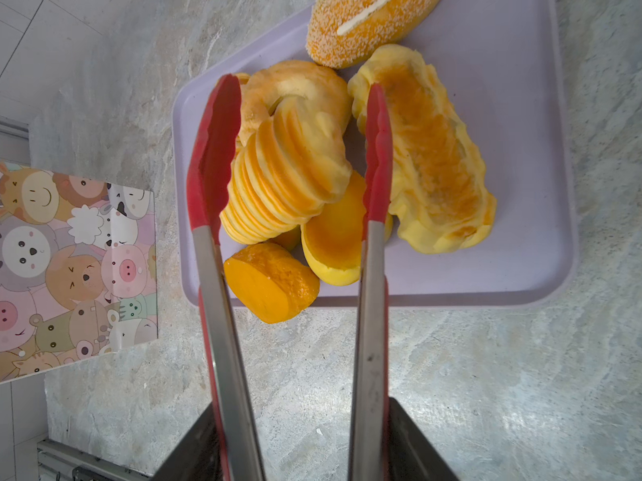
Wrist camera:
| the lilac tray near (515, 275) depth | 197 millimeters |
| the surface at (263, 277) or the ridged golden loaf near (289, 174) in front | The ridged golden loaf near (289, 174) |
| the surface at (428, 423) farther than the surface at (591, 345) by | 36 millimeters |
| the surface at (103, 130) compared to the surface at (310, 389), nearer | The surface at (310, 389) |
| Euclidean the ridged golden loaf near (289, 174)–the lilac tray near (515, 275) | 168 millimeters |
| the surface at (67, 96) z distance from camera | 539 millimeters |
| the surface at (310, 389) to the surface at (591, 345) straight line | 215 millimeters |
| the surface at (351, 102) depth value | 238 millimeters |
